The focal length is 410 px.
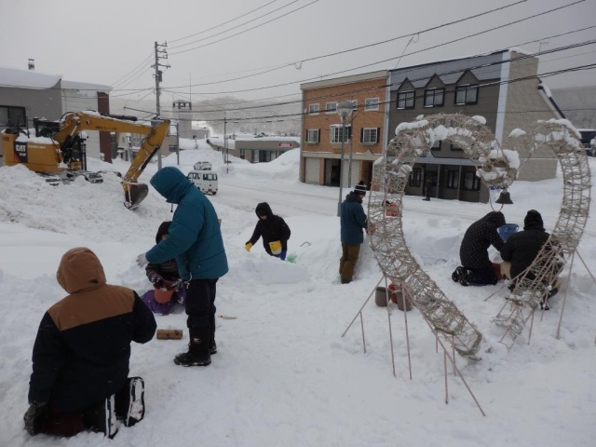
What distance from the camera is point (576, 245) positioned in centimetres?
544

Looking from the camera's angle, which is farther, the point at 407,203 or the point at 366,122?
the point at 366,122

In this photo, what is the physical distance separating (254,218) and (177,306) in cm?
1153

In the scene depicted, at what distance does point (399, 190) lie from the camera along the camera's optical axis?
4168 mm

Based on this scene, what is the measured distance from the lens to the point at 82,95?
97.0ft

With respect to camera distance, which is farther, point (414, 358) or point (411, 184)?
point (411, 184)

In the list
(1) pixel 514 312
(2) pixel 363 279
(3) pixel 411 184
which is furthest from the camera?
(3) pixel 411 184

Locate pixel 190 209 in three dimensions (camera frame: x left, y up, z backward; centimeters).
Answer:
(91, 11, -347)

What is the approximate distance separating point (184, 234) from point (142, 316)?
81 cm

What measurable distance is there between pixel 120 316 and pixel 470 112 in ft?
74.0

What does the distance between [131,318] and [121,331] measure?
10 centimetres

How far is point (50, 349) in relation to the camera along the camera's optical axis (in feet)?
8.09

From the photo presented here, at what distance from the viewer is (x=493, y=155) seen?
4.96 metres

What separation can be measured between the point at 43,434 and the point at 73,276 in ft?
3.49

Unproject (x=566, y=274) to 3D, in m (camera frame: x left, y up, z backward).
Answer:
(-3.75, -0.71, -5.73)

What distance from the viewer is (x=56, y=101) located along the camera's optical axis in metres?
26.4

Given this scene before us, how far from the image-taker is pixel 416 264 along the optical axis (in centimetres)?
423

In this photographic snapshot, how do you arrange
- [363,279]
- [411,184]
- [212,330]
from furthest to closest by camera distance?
1. [411,184]
2. [363,279]
3. [212,330]

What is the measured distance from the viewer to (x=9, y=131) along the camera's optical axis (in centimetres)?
1302

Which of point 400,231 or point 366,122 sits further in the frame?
point 366,122

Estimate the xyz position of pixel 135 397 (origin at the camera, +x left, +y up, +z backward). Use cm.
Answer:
(113, -121, -286)

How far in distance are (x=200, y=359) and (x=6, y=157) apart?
12.8 meters

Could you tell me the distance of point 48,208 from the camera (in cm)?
1116
